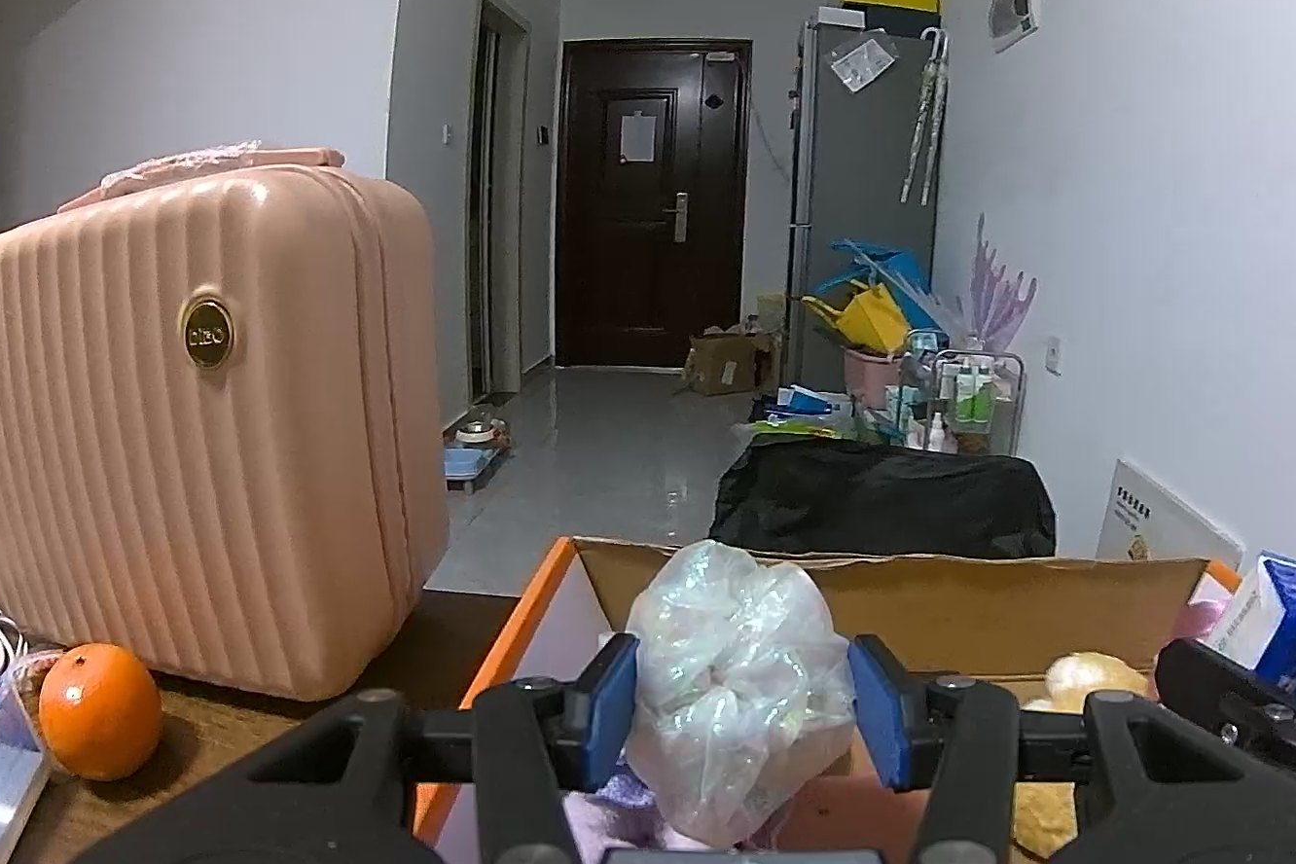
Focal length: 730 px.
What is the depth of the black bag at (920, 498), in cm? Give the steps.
True span ≈ 48.2 cm
Opposite edges: (718, 494), (1050, 502)
Apparent span = √((1050 - 718)² + (502 - 494)²) = 332 px
Depth = focal length × true span / apparent span = 730 × 48.2 / 332 = 106.0 cm
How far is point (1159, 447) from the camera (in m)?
1.149
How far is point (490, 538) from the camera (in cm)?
220.4
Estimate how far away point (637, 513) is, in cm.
245.0
